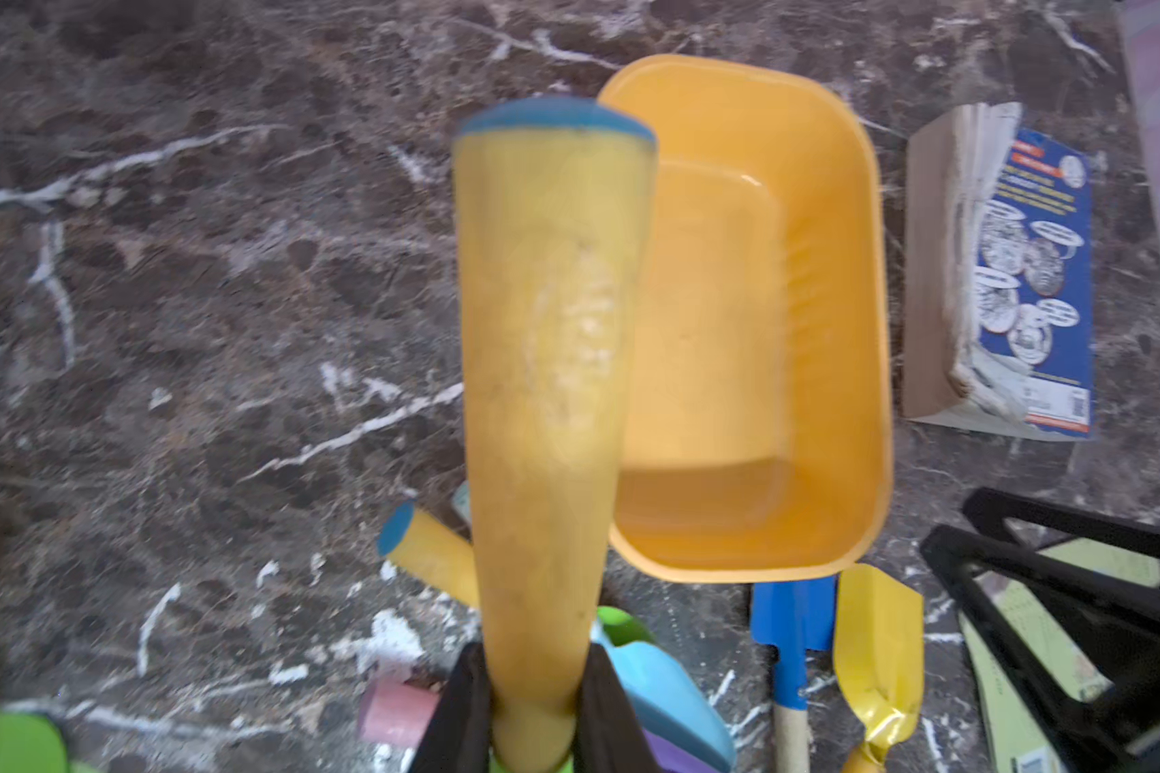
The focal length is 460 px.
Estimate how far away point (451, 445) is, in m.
0.26
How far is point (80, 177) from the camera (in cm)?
24.0
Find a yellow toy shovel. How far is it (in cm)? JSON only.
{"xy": [877, 617], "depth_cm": 28.4}
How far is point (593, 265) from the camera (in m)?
0.05
